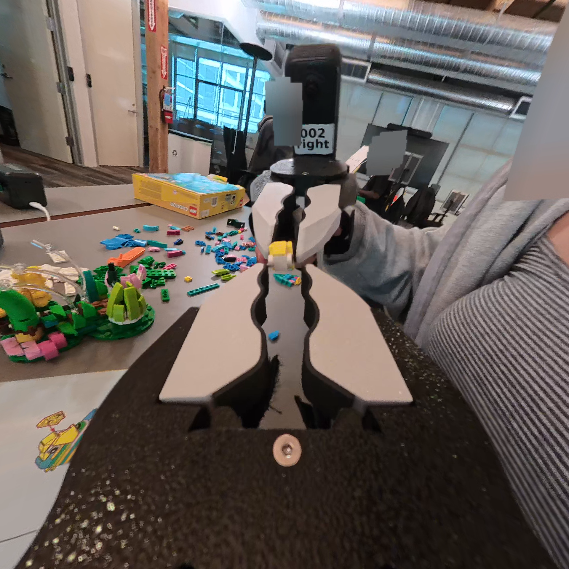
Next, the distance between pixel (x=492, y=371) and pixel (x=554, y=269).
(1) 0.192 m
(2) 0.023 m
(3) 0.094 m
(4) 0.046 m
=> (3) 0.094 m
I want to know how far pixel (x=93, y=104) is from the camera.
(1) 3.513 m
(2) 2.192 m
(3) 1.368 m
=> (1) 3.513 m
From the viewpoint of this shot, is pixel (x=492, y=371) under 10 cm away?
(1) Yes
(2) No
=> (2) No
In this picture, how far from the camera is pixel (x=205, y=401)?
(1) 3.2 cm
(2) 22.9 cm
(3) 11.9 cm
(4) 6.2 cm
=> (4) 6.2 cm
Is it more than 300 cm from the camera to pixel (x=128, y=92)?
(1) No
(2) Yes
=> (2) Yes
